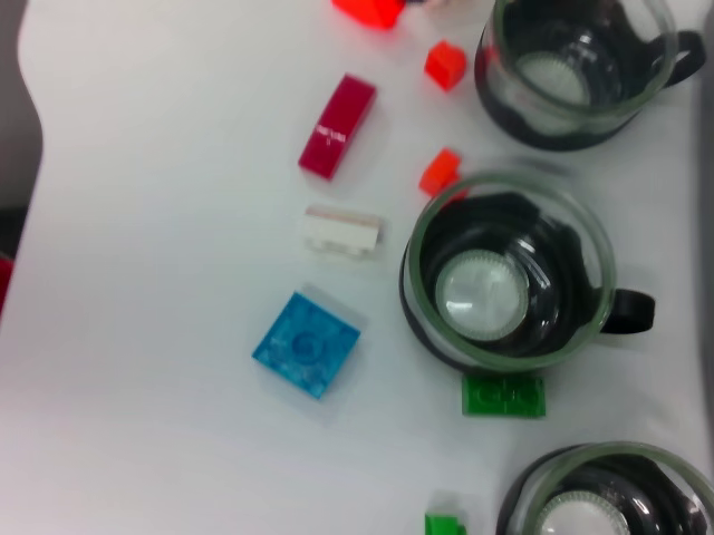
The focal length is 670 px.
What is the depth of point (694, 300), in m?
0.290
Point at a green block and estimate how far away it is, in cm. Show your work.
Position in the image: (511, 395)
Edges: (462, 396), (543, 396)
Span in the image = 543 − 462 = 81 px
True span ≈ 3.2 cm
Depth = focal length × true span / span in the image = 670 × 3.2 / 81 = 26.5 cm
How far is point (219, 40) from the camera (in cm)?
31.0
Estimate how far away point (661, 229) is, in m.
0.298
